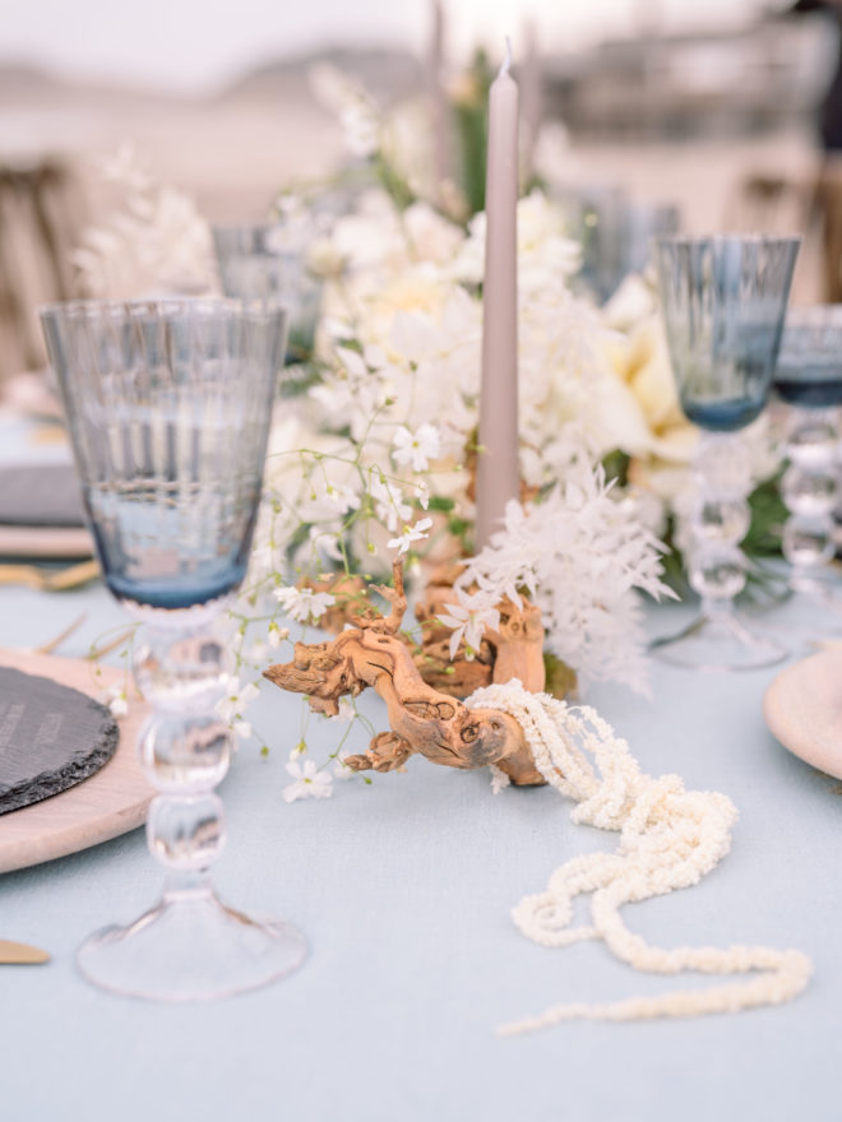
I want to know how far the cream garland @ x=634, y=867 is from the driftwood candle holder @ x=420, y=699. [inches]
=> 3.7 in
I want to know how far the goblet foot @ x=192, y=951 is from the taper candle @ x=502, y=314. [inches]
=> 11.3 in
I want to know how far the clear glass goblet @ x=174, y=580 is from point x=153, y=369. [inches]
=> 2.4 in
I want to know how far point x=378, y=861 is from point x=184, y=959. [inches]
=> 3.6 in
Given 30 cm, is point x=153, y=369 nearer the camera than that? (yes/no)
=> no
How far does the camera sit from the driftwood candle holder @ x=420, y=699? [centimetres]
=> 64.4 cm
